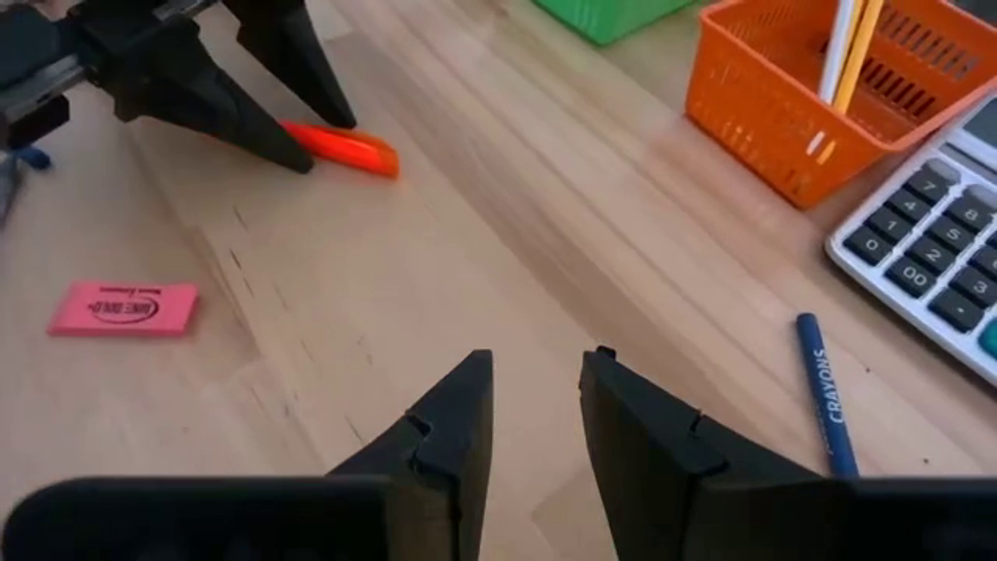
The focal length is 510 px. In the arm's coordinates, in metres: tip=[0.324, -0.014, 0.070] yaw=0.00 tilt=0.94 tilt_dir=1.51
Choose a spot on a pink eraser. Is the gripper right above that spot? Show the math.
Pink eraser: pixel (105, 309)
Going straight down, the gripper lands at: (506, 466)
Offset right in the image ≈ -0.152 m
Offset up in the image ≈ 0.050 m
Image right, in the arm's axes = (cos(yaw), sin(yaw)) = (cos(0.00), sin(0.00)) = (1.000, 0.000)
Image up, in the arm's axes = (-sin(yaw), cos(yaw)) = (0.000, 1.000)
Move = offset right * image right + offset up * image up = -0.152 * (1.000, 0.000) + 0.050 * (0.000, 1.000) = (-0.152, 0.050) m
Target = tip + move = (0.324, -0.014) + (-0.152, 0.050) = (0.172, 0.036) m
Distance to move = sqrt((-0.152)^2 + 0.050^2) = 0.160 m
Lined up (within 0.02 m)? 0.160 >= 0.02, so no
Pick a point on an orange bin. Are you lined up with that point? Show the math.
Orange bin: pixel (807, 147)
Going straight down, the gripper lands at: (506, 466)
Offset right in the image ≈ 0.143 m
Offset up in the image ≈ 0.140 m
Image right, in the arm's axes = (cos(yaw), sin(yaw)) = (cos(0.00), sin(0.00)) = (1.000, 0.000)
Image up, in the arm's axes = (-sin(yaw), cos(yaw)) = (0.000, 1.000)
Move = offset right * image right + offset up * image up = 0.143 * (1.000, 0.000) + 0.140 * (0.000, 1.000) = (0.143, 0.140) m
Target = tip + move = (0.324, -0.014) + (0.143, 0.140) = (0.467, 0.126) m
Distance to move = sqrt(0.143^2 + 0.140^2) = 0.200 m
Lined up (within 0.02 m)? 0.200 >= 0.02, so no
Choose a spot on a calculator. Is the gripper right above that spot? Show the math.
Calculator: pixel (912, 246)
Going straight down, the gripper lands at: (506, 466)
Offset right in the image ≈ 0.191 m
Offset up in the image ≈ 0.098 m
Image right, in the arm's axes = (cos(yaw), sin(yaw)) = (cos(0.00), sin(0.00)) = (1.000, 0.000)
Image up, in the arm's axes = (-sin(yaw), cos(yaw)) = (0.000, 1.000)
Move = offset right * image right + offset up * image up = 0.191 * (1.000, 0.000) + 0.098 * (0.000, 1.000) = (0.191, 0.098) m
Target = tip + move = (0.324, -0.014) + (0.191, 0.098) = (0.515, 0.084) m
Distance to move = sqrt(0.191^2 + 0.098^2) = 0.215 m
Lined up (within 0.02 m)? 0.215 >= 0.02, so no
